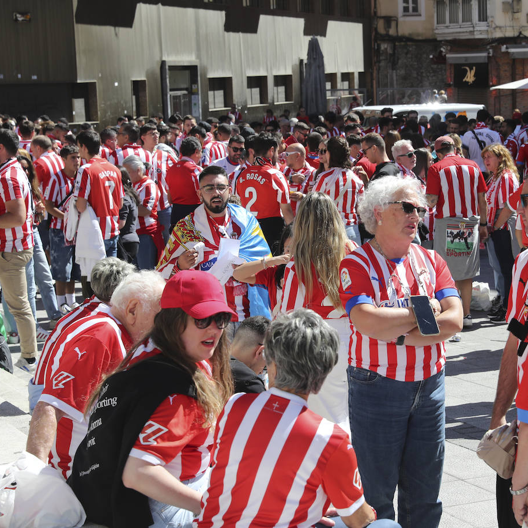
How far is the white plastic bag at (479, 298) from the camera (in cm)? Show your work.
Opposite edges: (481, 281), (481, 311)
Real size ~ 34.3 cm
Size in the image = 311 - 281 = 30 px
Focal length ~ 830 px
Distance from the camera = focal length * real size / size in the image = 830 * 34.3 / 30 = 949.0 cm
